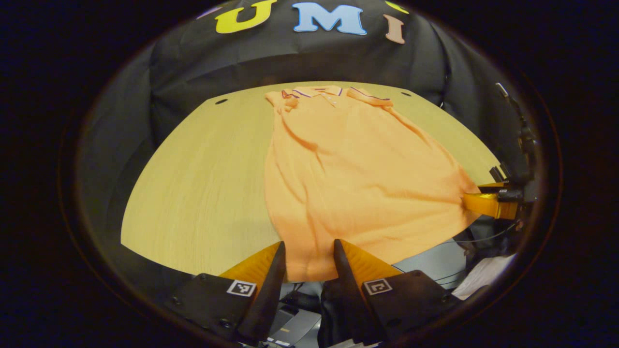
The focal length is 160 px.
range to the wooden table seen at (203, 194) ... 205 millimeters
the orange polo shirt seen at (358, 178) range from camera ... 211 millimeters
distance camera to the spot at pixel (276, 213) ... 180 millimeters
farther-by the spot at pixel (316, 200) vs the spot at pixel (228, 274) ... 113 millimeters
the spot at pixel (361, 140) depth estimate ... 272 millimeters
